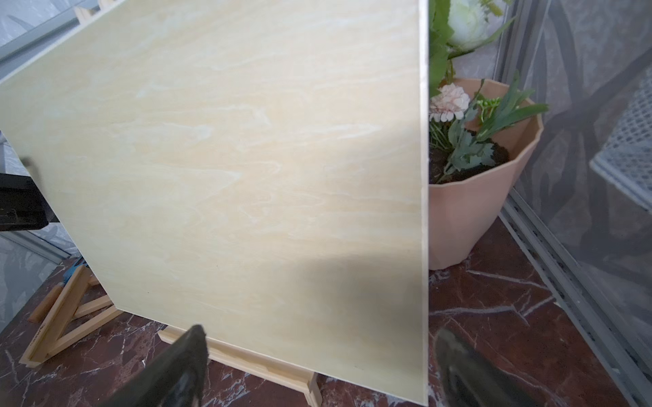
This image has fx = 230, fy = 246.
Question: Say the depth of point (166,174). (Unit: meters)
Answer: Roughly 0.186 meters

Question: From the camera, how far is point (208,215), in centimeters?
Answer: Roughly 18.8 centimeters

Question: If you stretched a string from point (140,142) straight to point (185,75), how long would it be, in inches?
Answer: Roughly 3.1 inches

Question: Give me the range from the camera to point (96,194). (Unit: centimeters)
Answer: Roughly 24.2 centimeters

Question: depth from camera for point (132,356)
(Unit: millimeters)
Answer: Roughly 398 millimeters

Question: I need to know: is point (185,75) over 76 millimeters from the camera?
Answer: Yes

